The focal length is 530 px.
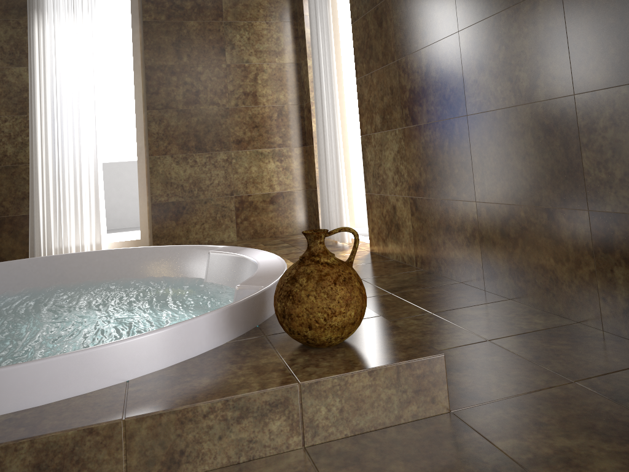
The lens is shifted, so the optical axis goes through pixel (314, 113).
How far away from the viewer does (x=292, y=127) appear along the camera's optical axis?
4448 millimetres

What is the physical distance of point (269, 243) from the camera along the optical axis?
12.9 ft

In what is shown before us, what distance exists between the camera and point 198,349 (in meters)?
1.28

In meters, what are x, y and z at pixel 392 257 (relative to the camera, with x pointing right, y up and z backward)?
(0.43, -0.80, -2.96)

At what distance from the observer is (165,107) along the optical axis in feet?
13.7

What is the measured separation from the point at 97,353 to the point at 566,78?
1507 millimetres

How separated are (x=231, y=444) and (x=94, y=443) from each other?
248 mm

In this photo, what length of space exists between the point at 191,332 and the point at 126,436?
1.03 feet

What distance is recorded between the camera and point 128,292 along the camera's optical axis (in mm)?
2246

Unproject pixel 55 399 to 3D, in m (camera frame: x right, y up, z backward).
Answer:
(-0.52, -0.58, -1.07)

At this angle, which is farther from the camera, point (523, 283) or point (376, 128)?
point (376, 128)

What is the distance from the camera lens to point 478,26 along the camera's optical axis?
211cm

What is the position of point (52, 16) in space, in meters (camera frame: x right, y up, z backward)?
(-1.97, 0.73, -3.99)

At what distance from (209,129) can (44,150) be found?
119cm

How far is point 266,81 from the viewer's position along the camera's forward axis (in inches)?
174

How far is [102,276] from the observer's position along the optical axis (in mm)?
2588

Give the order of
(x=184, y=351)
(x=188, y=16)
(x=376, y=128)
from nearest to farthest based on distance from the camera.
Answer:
(x=184, y=351)
(x=376, y=128)
(x=188, y=16)

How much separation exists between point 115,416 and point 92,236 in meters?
3.17

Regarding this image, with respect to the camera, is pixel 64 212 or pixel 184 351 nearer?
pixel 184 351

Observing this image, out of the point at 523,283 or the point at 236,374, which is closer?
the point at 236,374

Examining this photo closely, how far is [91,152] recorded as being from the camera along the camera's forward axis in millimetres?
3959

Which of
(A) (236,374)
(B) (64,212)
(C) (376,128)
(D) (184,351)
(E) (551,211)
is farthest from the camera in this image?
(B) (64,212)

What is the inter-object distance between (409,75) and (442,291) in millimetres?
1051
